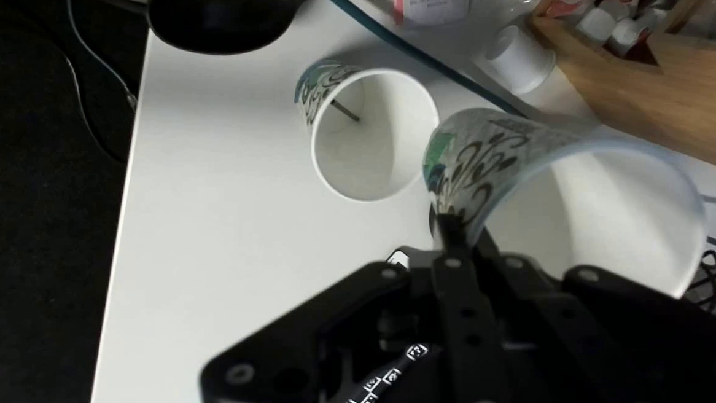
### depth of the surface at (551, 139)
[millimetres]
154 millimetres.

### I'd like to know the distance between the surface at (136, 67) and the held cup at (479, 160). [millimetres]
1149 millimetres.

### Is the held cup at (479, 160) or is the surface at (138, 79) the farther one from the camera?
The surface at (138, 79).

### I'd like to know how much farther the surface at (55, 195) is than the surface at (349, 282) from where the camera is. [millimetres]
1069 millimetres.

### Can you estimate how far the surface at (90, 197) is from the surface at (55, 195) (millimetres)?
77 millimetres.

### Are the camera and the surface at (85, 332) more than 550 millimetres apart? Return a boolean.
True

